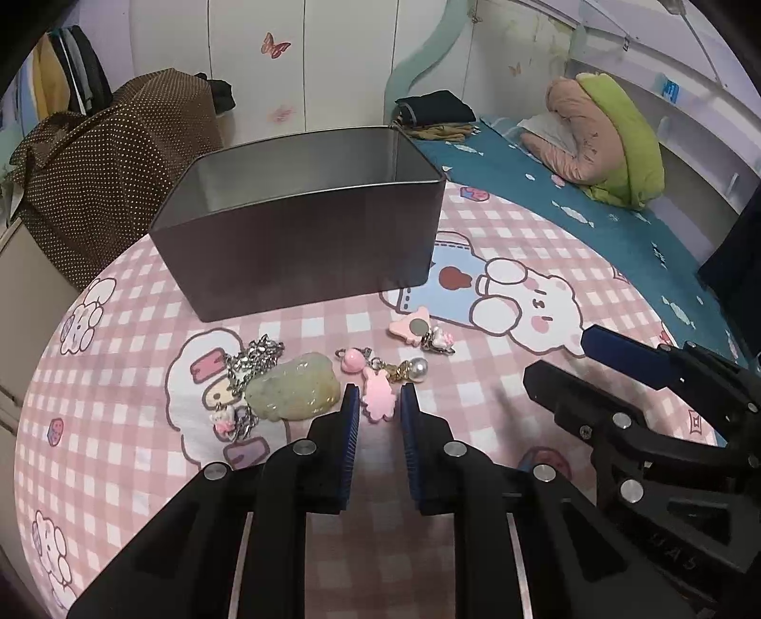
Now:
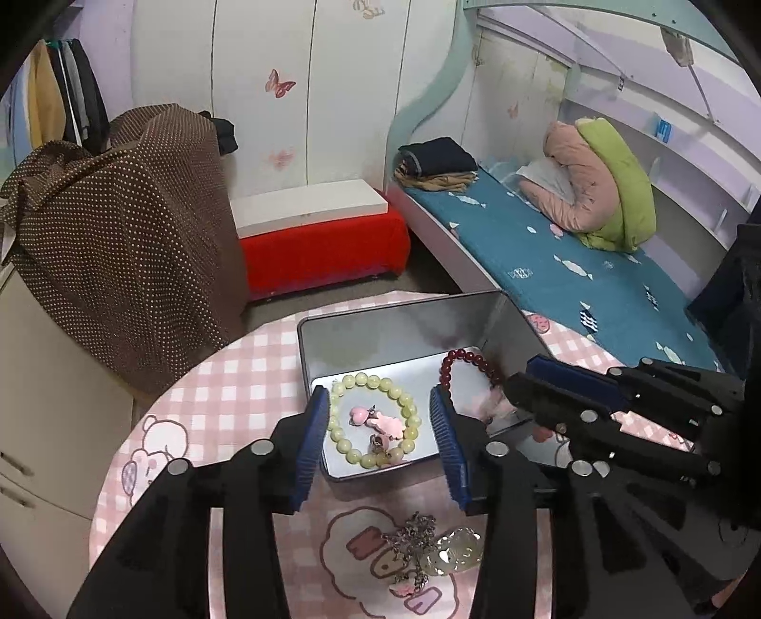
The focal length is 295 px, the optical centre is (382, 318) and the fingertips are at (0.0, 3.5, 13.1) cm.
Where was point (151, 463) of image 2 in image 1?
[85, 311]
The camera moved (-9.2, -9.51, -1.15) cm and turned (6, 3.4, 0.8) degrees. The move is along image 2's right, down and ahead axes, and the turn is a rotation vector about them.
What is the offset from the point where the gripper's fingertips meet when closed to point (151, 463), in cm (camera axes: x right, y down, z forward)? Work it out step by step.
Same point in image 1: (85, 311)
Lens distortion: too large to triangulate
Estimated depth ≈ 15.0 cm
Right of the camera ≈ -17.3 cm
Down from the camera ≈ 10.8 cm
From the fingertips = (right, down, depth) - fingertips = (-17.3, 10.8, 15.0) - (0.0, 3.5, 13.1) = (-17.3, 7.3, 1.9) cm
Would the fingertips close on that exact spot? no
